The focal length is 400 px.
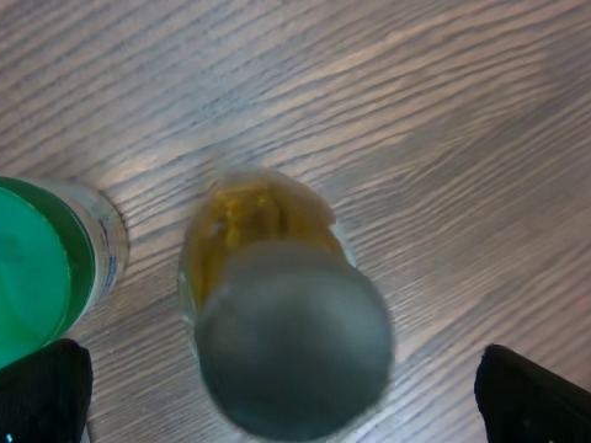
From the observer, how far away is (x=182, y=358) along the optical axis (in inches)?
8.59

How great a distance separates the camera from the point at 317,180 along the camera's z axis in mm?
223

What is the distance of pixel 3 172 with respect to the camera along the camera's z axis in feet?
0.63

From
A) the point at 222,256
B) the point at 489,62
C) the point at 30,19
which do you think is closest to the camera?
the point at 222,256

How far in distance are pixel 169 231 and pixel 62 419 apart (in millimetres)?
131

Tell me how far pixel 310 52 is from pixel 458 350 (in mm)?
196

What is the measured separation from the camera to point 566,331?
0.857ft

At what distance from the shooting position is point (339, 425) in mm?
59

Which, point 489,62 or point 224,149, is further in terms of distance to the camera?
point 489,62

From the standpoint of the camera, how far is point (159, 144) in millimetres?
206

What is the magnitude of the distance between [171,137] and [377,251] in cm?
13.0

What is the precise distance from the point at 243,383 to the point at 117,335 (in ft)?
0.59

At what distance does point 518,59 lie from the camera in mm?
239

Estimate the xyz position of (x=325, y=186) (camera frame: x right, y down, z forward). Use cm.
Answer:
(1.7, -1.9, 22.4)

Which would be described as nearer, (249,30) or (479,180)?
(249,30)

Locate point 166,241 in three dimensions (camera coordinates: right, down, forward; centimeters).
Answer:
(-6.9, 1.1, 21.1)

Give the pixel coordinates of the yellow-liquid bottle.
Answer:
[251, 222]

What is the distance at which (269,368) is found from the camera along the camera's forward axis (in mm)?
57
